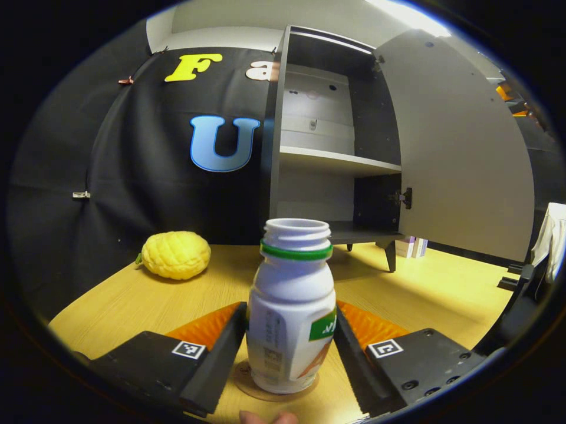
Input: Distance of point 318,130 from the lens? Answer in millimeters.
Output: 692 millimeters
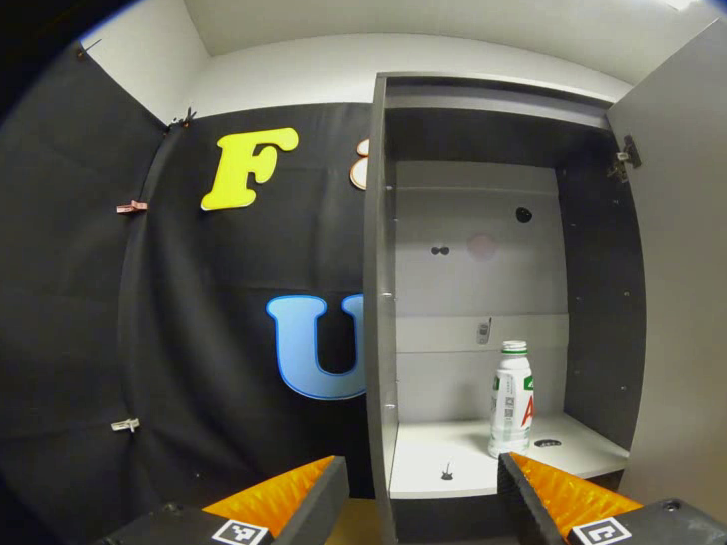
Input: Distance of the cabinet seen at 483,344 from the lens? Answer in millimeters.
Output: 588 millimeters
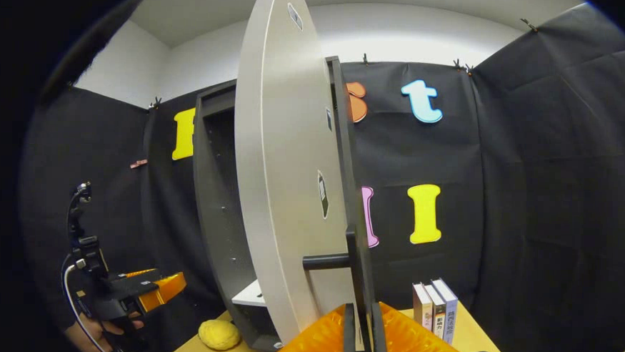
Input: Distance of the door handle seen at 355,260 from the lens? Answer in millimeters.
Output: 106 millimeters
